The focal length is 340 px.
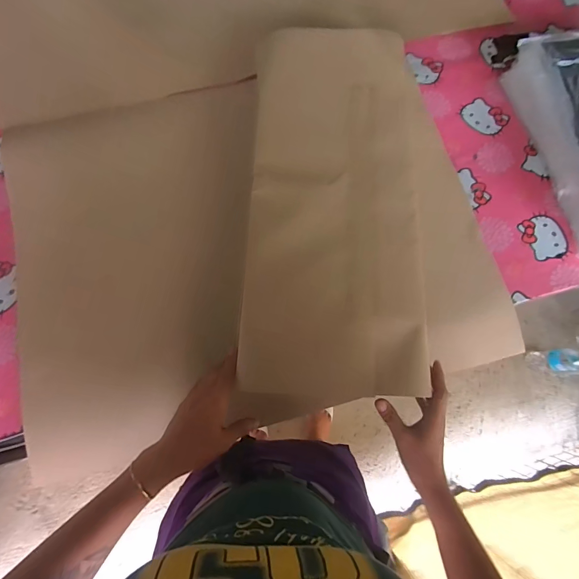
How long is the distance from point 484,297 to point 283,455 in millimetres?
428

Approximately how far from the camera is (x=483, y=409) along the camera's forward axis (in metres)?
1.410

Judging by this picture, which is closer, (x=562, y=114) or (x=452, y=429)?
(x=562, y=114)

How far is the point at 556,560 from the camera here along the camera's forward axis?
0.836 metres

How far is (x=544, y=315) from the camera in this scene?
1.452m

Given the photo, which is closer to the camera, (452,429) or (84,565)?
(84,565)

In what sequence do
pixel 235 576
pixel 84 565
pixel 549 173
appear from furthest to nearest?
pixel 549 173 > pixel 84 565 > pixel 235 576

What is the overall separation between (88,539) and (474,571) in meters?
0.413

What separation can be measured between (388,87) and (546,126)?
305mm

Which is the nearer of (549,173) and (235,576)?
(235,576)

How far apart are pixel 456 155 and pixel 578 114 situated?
0.192 meters

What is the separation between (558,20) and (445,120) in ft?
1.309

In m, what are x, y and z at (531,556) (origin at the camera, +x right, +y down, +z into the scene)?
(0.622, 0.689, 0.876)

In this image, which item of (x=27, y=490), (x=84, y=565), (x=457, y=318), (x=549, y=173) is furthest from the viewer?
(x=27, y=490)

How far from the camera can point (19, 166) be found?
0.585 m

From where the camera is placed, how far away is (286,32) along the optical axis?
0.610 meters

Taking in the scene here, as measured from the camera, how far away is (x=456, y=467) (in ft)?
4.434

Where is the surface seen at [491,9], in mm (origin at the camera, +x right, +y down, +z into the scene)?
(442, -613, 744)

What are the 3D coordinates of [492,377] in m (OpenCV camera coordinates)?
(0.855, 0.370, 1.434)

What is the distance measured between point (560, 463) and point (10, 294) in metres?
1.792

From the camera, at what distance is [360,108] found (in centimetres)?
58.9

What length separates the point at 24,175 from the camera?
572 millimetres

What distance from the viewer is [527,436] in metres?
1.403
